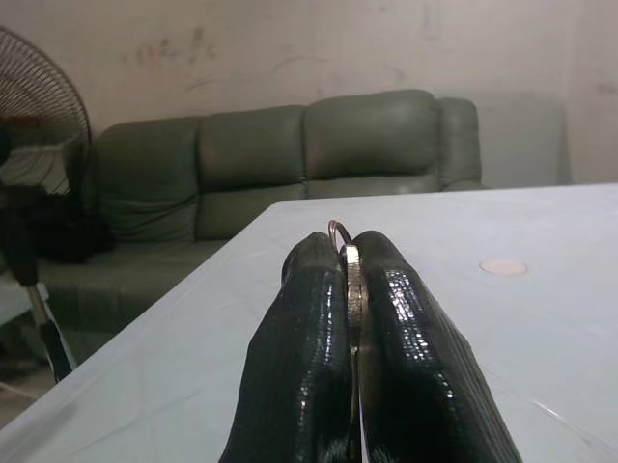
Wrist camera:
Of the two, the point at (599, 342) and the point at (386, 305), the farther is the point at (599, 342).
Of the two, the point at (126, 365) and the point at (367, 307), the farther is the point at (126, 365).
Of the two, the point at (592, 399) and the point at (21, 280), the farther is the point at (21, 280).
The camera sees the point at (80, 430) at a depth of two hundred sixty-two millimetres.
